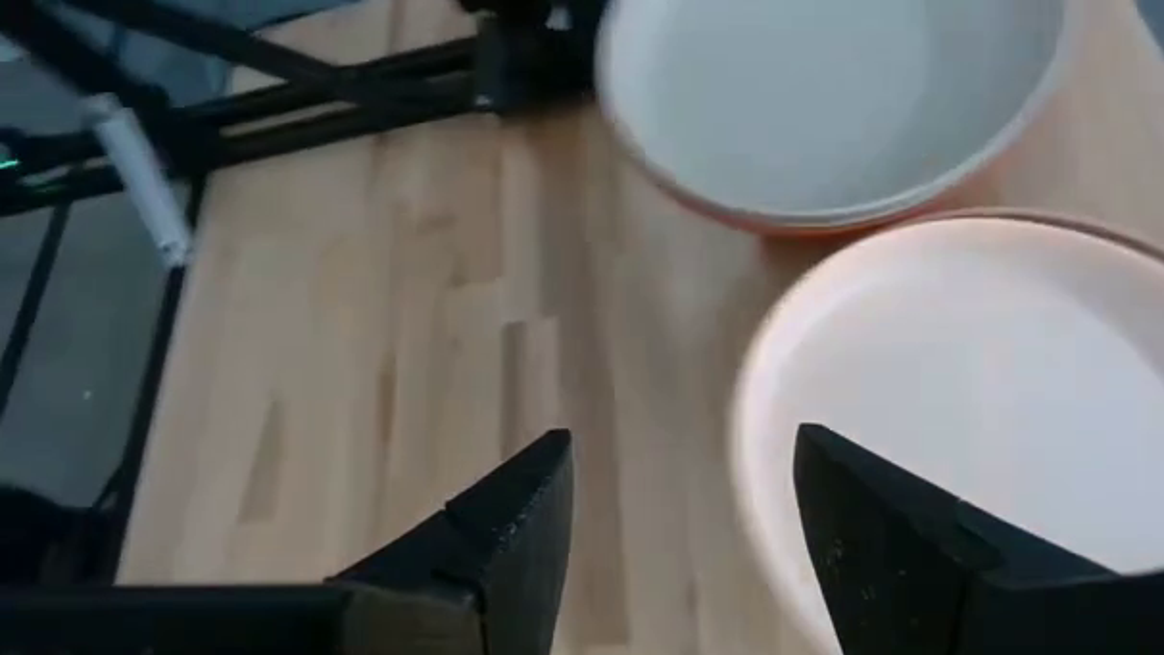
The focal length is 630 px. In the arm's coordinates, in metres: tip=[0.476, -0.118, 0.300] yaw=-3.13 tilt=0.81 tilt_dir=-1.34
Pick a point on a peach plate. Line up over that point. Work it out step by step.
Peach plate: at (999, 423)
Spot straight below the gripper: (756, 579)
Gap right in the picture: about 0.100 m
Gap up in the picture: about 0.042 m
Picture right, in the arm's axes = (cos(yaw), sin(yaw)) = (cos(-3.13), sin(-3.13)) = (-1.000, -0.012)
Picture up, in the arm's axes = (-sin(yaw), cos(yaw)) = (0.012, -1.000)
Move = gap right * picture right + gap up * picture up = 0.100 * (-1.000, -0.012) + 0.042 * (0.012, -1.000) = (-0.099, -0.043) m
Target = tip + move = (0.476, -0.118) + (-0.099, -0.043) = (0.377, -0.161) m
Length of the move = sqrt((-0.099)^2 + (-0.043)^2) = 0.108 m
Already lined up (within 0.02 m)? 0.108 >= 0.02, so no
